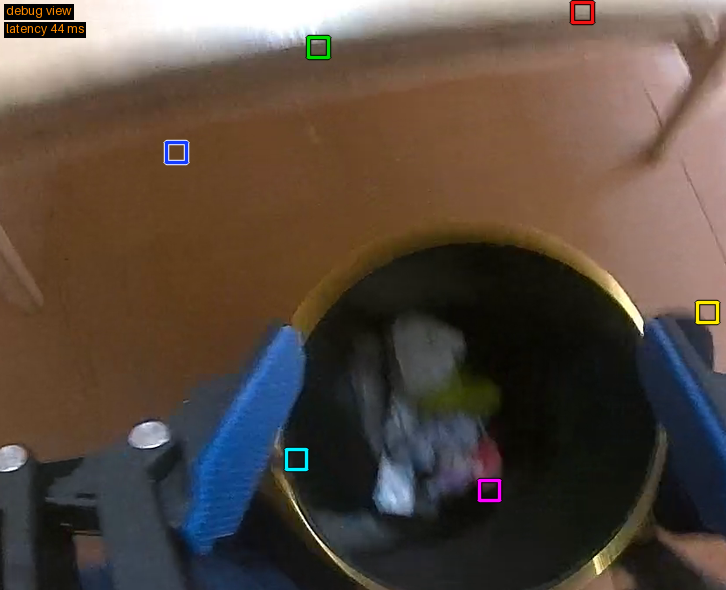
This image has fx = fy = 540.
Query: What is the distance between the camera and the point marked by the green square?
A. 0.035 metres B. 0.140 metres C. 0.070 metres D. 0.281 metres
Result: B. 0.140 metres
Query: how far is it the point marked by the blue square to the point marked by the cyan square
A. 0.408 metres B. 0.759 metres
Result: A. 0.408 metres
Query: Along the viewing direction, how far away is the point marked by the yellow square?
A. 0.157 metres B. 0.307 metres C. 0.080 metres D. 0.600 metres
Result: D. 0.600 metres
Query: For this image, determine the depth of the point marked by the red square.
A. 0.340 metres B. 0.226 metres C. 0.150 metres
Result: C. 0.150 metres
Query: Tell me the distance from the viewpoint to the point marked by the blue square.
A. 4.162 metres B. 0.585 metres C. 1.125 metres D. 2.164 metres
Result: B. 0.585 metres
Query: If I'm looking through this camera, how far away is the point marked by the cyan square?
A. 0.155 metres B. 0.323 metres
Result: B. 0.323 metres
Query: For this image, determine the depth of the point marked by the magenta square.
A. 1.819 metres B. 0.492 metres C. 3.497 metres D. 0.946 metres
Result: B. 0.492 metres
